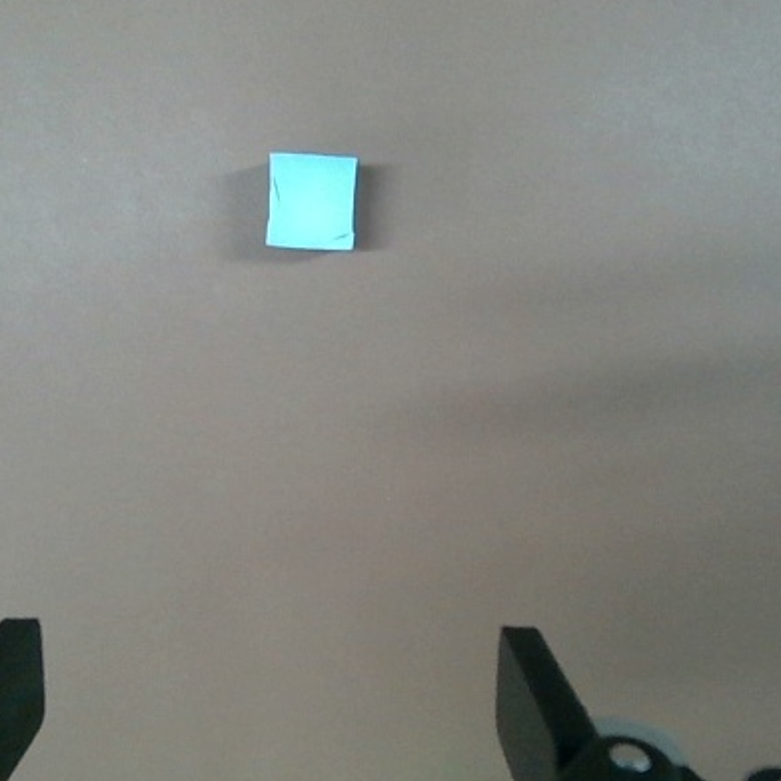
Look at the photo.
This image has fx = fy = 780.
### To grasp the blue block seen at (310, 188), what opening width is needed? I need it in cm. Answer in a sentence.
The span of the blue block seen at (310, 188) from edge to edge is 5.7 centimeters.

